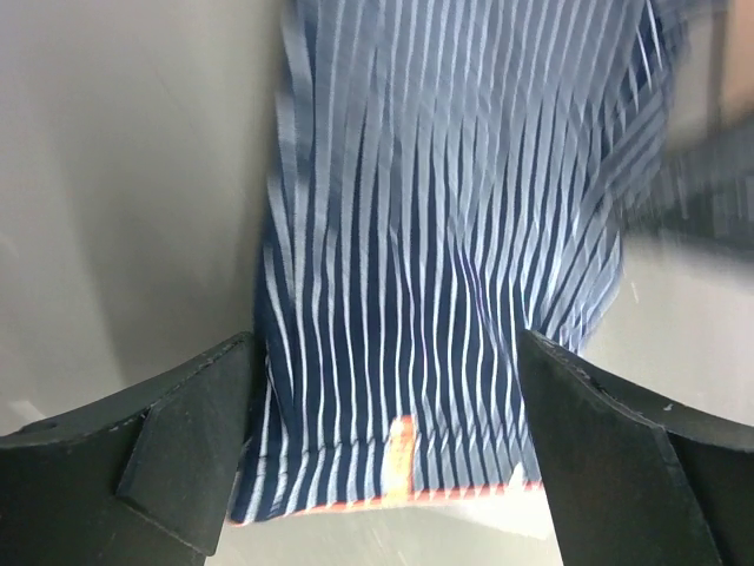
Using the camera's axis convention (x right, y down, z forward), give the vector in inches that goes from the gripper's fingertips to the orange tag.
(0.2, 2.1, 1.6)
